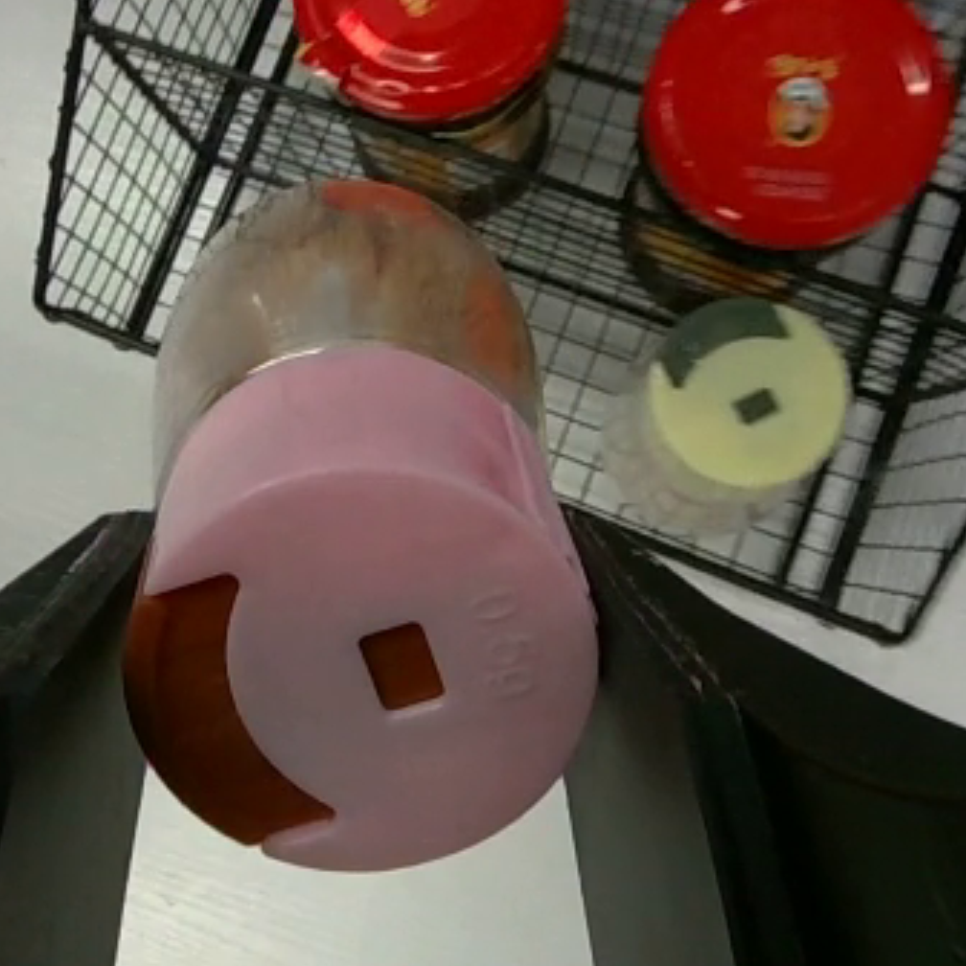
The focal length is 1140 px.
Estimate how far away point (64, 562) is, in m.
0.122
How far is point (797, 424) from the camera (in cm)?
27.1
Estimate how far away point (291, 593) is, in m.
0.108
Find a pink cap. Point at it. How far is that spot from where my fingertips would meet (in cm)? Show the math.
Where the fingertips would meet: pixel (352, 542), depth ≈ 14.9 cm
Pink cap: pixel (357, 504), depth ≈ 10.4 cm
Ahead = object depth - fingertip depth = 10.4 - 14.9 = -4.5 cm
Right of the fingertips ≈ 0.0 cm
Down from the fingertips ≈ -1.0 cm
Total distance = sqrt(ahead^2 + right^2 + down^2) = sqrt((-4.5)^2 + 0.0^2 + (-1.0)^2) = 4.6 cm
